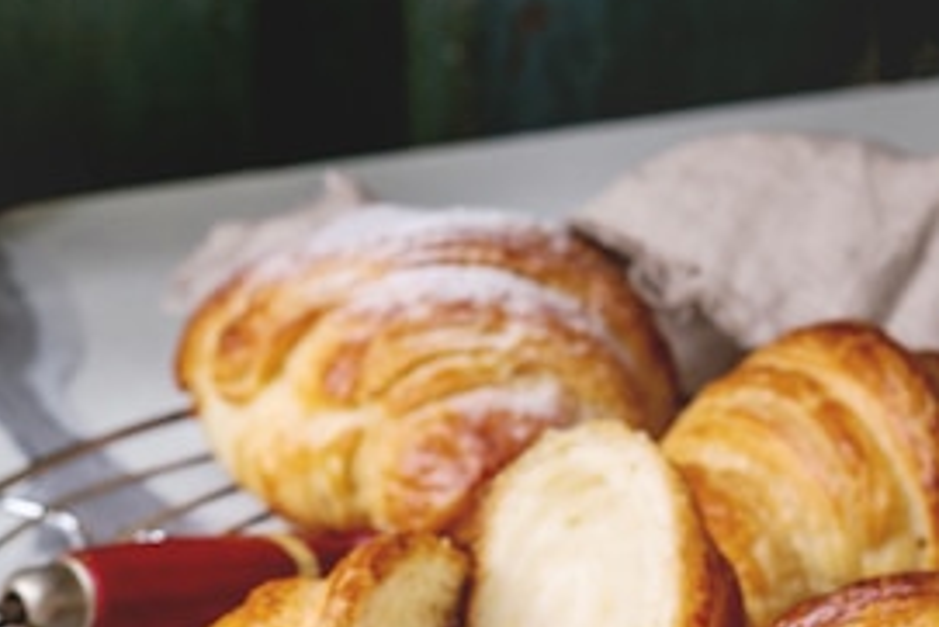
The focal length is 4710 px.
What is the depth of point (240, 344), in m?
1.199
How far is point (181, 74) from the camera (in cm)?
168.5
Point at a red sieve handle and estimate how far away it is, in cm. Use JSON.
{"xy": [157, 587], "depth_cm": 102.1}
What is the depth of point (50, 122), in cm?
165.5
